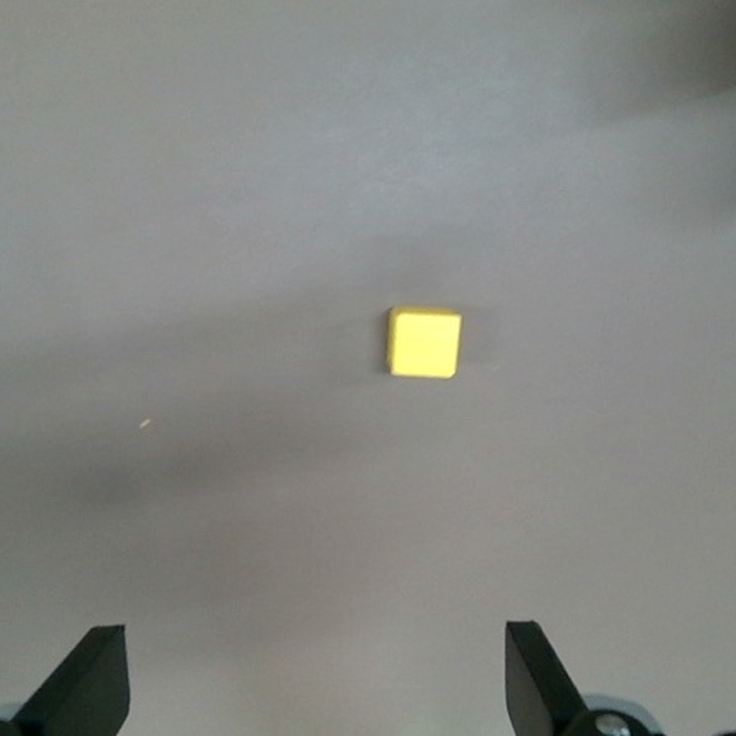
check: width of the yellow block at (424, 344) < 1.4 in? no
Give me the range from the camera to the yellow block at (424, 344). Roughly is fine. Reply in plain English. The estimated depth of the yellow block at (424, 344) from the camera is 20 in.
